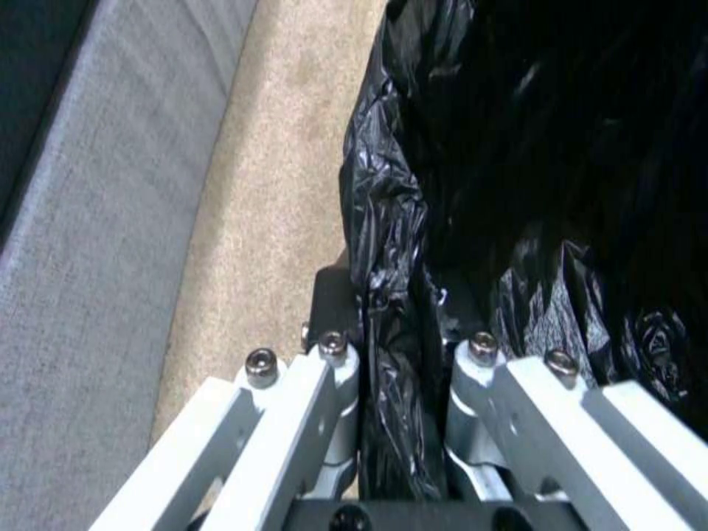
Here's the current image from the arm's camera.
How much larger is the depth of pixel [95, 253] than that of pixel [417, 335]? Approximately 20.5 centimeters.
I need to know: is pixel [171, 209] over 60 centimeters from the camera? Nope.
What depth does the camera see pixel [218, 178] at? Maybe 47.4 centimeters.
Is the separation between pixel [315, 68] and the camera under 70 centimeters? Yep.
how far away is pixel [326, 33] from the camera in this shot Around 50.1 centimeters.
For this image, determine the depth of pixel [60, 356]. Looks like 28.8 centimeters.
